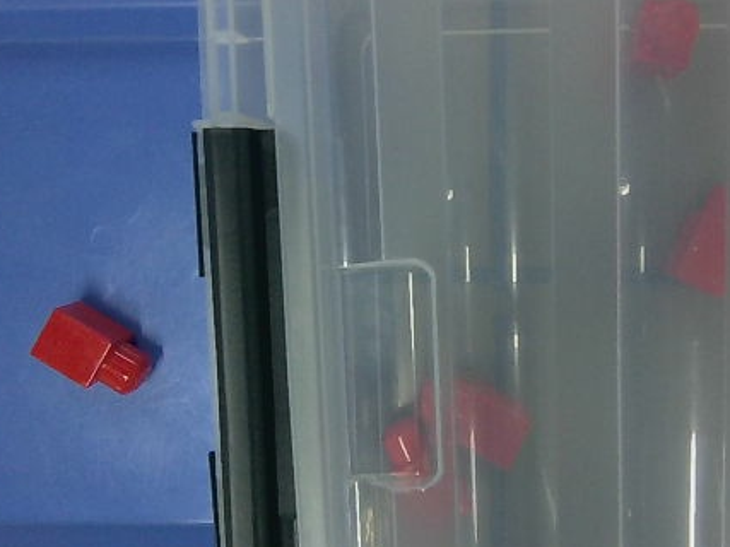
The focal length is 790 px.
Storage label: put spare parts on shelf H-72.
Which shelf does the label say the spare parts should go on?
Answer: Shelf H-72
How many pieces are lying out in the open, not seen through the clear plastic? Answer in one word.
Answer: One
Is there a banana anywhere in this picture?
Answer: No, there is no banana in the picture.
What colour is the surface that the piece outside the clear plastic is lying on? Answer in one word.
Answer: Blue
checking depth order, point [171, 482] or the spot seen at [243, 383] nearer the camera? Reply in plain English.
Answer: The spot seen at [243, 383] is closer to the camera.
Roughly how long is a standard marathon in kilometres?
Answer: About 42 kilometres
Identify the one closer to the camera: point [36, 308] or point [262, 499]. Reply in plain English.
Answer: Point [262, 499], I think.
